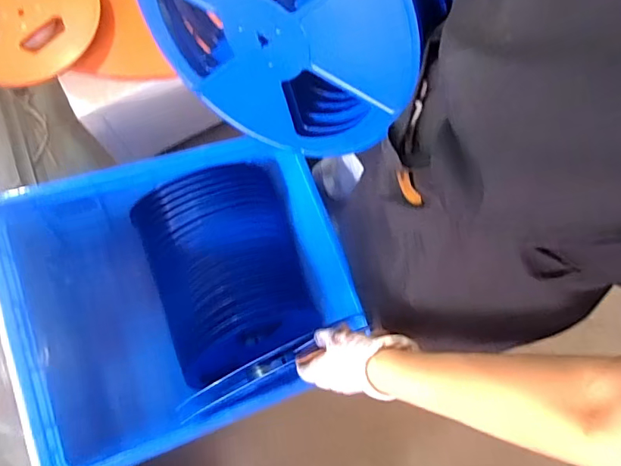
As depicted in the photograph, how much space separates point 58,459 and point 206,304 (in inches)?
14.04

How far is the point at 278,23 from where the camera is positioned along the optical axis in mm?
448

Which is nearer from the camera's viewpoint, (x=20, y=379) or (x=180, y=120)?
(x=20, y=379)

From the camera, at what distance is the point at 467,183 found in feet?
0.845

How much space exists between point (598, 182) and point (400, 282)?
0.325 meters

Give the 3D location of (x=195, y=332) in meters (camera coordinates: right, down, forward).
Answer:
(-0.234, 0.199, 0.907)

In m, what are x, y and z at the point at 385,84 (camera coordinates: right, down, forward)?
(0.073, -0.145, 0.454)

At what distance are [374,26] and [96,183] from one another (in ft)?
1.957

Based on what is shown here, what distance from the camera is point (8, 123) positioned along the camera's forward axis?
1.209m

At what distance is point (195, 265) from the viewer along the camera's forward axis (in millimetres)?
928

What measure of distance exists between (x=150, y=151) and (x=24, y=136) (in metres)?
0.425

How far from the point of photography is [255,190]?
3.064 ft

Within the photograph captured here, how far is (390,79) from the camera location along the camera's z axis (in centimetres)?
44.7

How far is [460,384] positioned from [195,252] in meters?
0.636

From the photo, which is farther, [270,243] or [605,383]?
[270,243]

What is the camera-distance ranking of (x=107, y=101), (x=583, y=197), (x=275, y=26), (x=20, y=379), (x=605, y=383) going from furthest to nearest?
(x=107, y=101) > (x=20, y=379) > (x=275, y=26) > (x=605, y=383) > (x=583, y=197)

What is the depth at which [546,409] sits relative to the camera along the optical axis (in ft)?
1.171

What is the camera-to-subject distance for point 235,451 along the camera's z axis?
4.130 ft

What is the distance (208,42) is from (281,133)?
148mm

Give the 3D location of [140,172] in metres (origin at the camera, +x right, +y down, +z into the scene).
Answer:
(-0.318, -0.113, 0.834)

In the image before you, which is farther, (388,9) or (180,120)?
(180,120)

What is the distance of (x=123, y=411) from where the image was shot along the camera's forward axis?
1062mm

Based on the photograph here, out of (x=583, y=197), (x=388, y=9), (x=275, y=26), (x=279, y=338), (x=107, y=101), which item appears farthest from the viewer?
(x=279, y=338)
